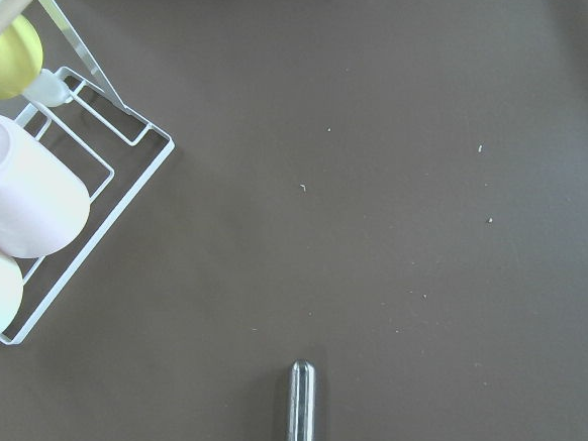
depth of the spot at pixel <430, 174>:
45.3 cm
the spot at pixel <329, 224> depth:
43.6 cm
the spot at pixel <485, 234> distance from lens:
44.2 cm
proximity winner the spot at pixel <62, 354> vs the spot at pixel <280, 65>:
The spot at pixel <62, 354>
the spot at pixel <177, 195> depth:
43.5 cm
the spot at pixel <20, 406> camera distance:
38.6 cm
